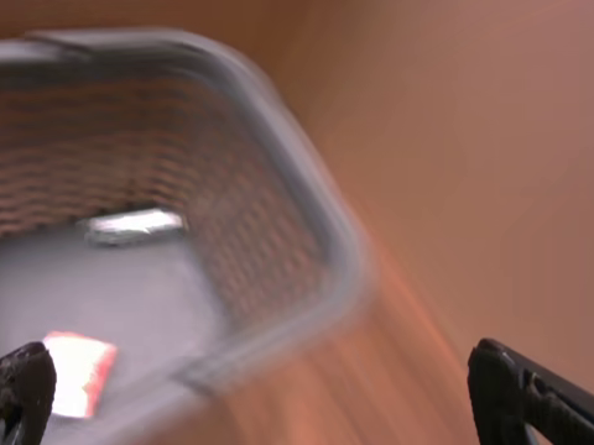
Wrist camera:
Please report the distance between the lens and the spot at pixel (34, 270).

approx. 44.1 cm

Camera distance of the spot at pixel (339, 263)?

approx. 33.0 cm

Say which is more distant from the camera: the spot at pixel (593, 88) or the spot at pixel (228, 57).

the spot at pixel (593, 88)

